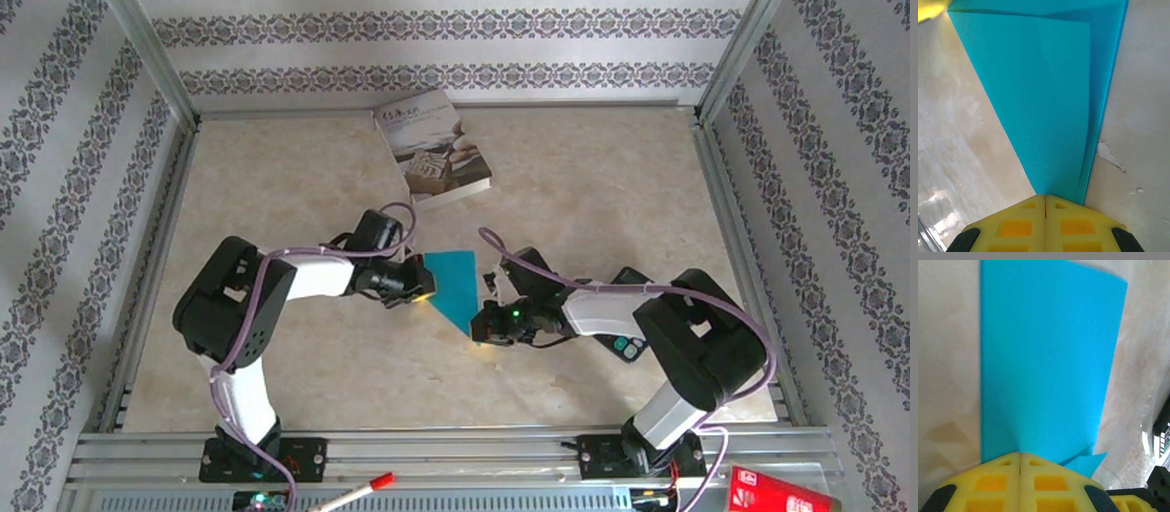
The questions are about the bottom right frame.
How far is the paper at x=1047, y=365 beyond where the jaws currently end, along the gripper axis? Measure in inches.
0.6 in.
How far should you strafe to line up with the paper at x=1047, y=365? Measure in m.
Right: 0.012 m.
